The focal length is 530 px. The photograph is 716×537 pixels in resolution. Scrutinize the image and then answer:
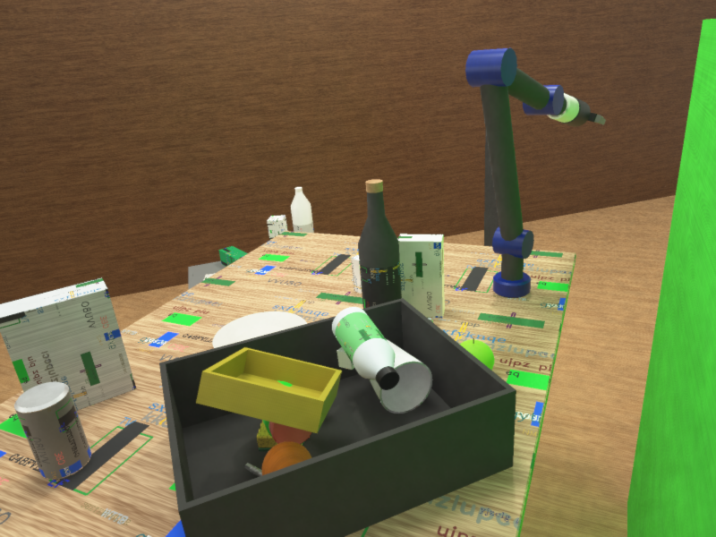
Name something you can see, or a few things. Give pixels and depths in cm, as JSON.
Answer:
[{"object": "bottle", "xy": [379, 252], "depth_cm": 94.1}, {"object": "tray", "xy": [268, 396], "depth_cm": 59.1}, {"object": "box", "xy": [68, 342], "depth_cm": 84.0}]

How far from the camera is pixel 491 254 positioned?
1.365 metres

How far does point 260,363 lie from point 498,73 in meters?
0.602

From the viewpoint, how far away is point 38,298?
0.835 meters

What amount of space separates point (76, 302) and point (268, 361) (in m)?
0.338

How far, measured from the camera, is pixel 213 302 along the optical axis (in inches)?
48.52

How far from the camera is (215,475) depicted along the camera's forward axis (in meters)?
0.712

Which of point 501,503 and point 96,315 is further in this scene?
point 96,315

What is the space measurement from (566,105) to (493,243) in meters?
0.358

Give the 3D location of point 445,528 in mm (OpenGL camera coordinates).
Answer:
(101, -301, -609)

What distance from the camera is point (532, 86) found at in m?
1.008

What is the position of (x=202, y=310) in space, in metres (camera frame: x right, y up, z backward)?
(-0.353, -0.095, -1.197)

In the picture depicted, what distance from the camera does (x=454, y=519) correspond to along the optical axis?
0.620 m

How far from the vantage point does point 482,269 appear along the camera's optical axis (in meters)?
1.280

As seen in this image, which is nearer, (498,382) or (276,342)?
(498,382)

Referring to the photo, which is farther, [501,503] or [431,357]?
[431,357]

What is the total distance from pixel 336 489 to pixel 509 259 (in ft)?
2.249

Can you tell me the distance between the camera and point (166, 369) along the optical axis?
768 mm
